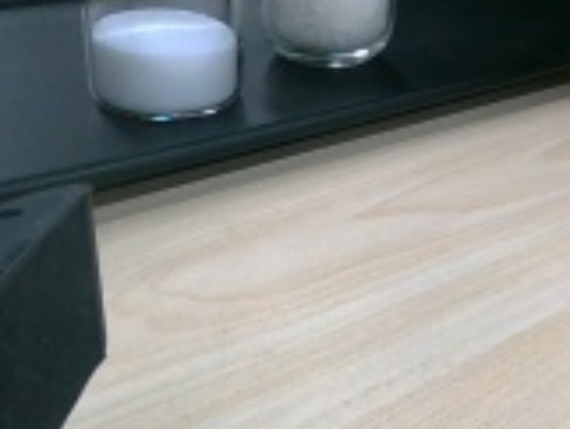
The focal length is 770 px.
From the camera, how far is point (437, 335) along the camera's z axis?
199mm

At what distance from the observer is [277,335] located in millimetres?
200

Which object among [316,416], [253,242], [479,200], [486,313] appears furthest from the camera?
[479,200]

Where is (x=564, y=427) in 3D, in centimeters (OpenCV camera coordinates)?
(6.4, 4.8, 17.2)

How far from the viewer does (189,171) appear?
0.27 m

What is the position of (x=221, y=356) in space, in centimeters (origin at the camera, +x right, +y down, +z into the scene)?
(-1.5, 3.5, 19.4)

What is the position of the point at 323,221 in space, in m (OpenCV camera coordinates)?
(0.013, 0.002, 0.246)

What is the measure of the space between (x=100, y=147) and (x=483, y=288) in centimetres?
13.7

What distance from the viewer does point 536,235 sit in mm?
239

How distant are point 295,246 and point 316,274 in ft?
0.05

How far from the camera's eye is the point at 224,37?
28.0 cm

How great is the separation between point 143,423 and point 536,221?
14.0cm

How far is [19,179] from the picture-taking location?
0.24 meters

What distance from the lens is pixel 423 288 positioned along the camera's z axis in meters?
0.22

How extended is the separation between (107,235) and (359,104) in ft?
0.34

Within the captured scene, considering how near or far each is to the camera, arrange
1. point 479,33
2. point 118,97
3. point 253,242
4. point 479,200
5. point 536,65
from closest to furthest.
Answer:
point 253,242
point 479,200
point 118,97
point 536,65
point 479,33

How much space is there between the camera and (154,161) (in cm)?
25.3

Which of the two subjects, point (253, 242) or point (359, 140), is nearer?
point (253, 242)

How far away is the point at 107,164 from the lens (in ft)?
0.81

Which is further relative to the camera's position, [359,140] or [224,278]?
[359,140]

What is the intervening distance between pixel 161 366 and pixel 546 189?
14.9 cm

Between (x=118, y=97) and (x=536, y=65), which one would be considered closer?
(x=118, y=97)

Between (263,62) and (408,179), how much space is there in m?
0.10
